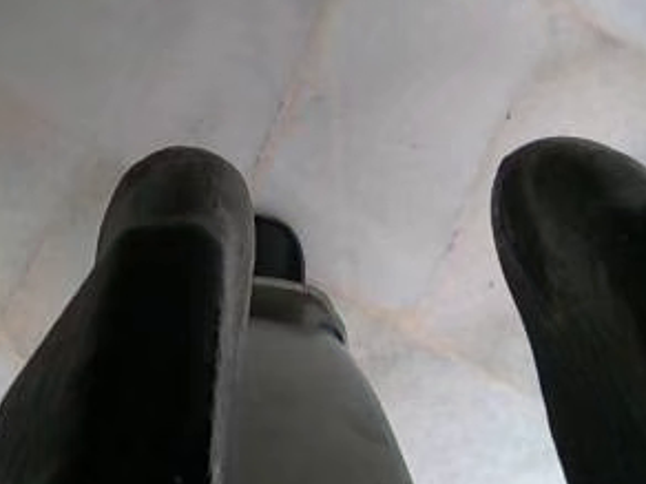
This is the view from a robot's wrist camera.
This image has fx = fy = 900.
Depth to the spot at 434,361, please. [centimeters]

About 65 cm from the camera.

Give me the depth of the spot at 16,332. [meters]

Looks like 0.63 m.

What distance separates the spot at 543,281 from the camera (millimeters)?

About 91 mm from the camera.

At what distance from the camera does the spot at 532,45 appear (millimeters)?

Depth: 624 mm.

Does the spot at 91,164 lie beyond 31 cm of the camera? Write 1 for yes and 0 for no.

1

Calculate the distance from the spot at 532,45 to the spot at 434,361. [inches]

9 in or so.

